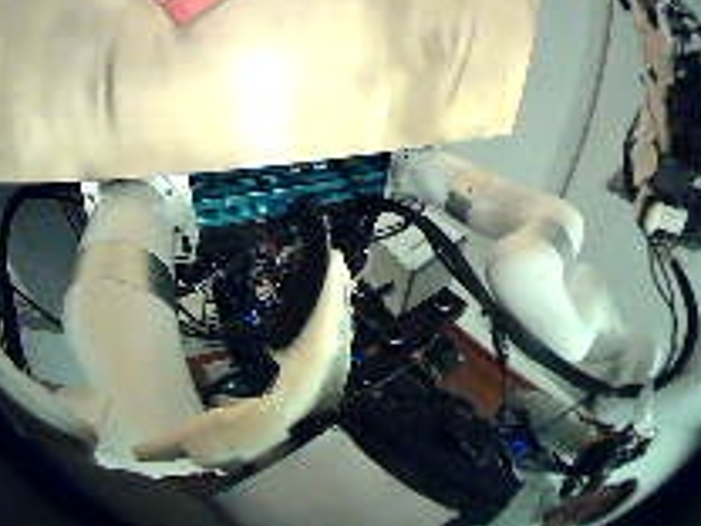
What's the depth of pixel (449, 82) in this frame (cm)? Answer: Around 32.0cm
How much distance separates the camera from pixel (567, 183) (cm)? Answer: Around 83.9cm
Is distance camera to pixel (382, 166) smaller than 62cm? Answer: Yes
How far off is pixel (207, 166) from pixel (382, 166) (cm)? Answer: Around 29.2cm
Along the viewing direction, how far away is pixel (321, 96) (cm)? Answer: Around 23.8cm
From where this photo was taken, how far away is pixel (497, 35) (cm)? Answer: Around 29.9cm
